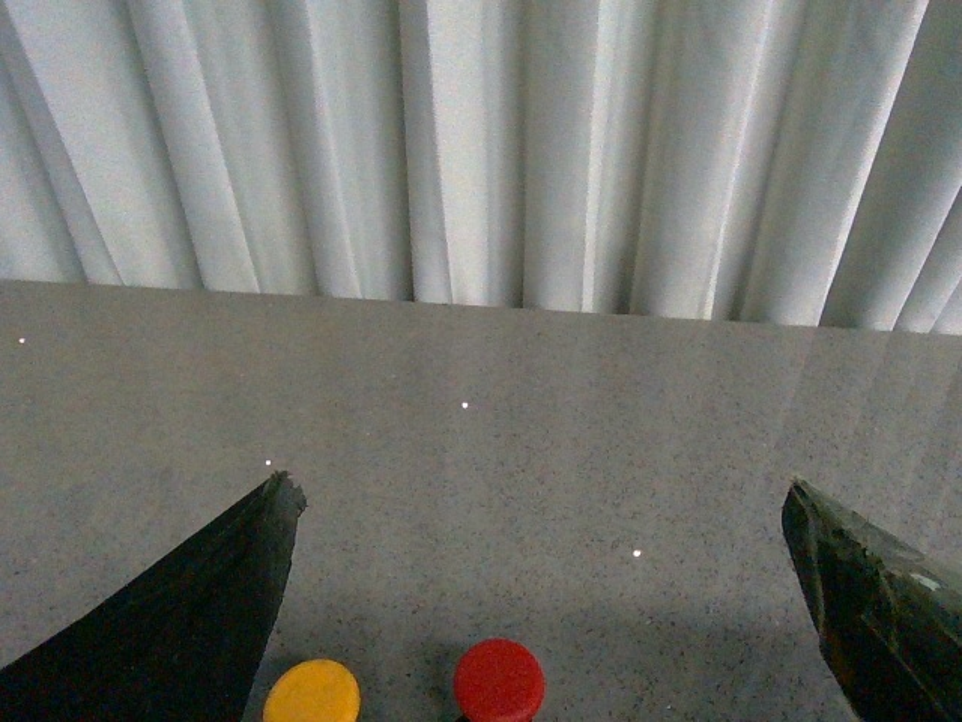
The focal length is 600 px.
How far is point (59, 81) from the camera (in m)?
0.627
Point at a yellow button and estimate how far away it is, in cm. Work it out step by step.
Pixel: (311, 697)
Edge pixels: (271, 690), (358, 690)
Span in pixels = 358 - 271 = 87 px
Real span ≈ 3.6 cm
Distance = focal length * real span / span in pixels = 600 * 3.6 / 87 = 24.8 cm
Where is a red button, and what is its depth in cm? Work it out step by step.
Pixel: (499, 682)
Edge pixels: (454, 679), (544, 679)
Span in pixels = 544 - 454 = 90 px
Real span ≈ 3.7 cm
Distance = focal length * real span / span in pixels = 600 * 3.7 / 90 = 24.7 cm
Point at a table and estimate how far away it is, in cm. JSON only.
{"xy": [602, 423], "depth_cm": 52.8}
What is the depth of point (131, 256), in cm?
75.7
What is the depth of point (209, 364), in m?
0.617
